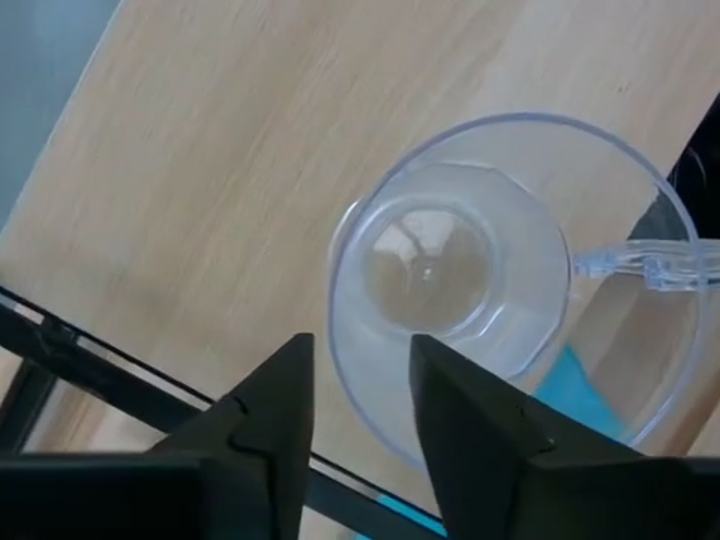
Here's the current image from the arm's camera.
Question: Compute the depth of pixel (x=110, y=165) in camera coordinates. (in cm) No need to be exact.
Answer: Pixel (x=110, y=165) sits about 16 cm away.

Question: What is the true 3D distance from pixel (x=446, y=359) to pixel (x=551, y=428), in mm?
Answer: I'd say 27 mm.

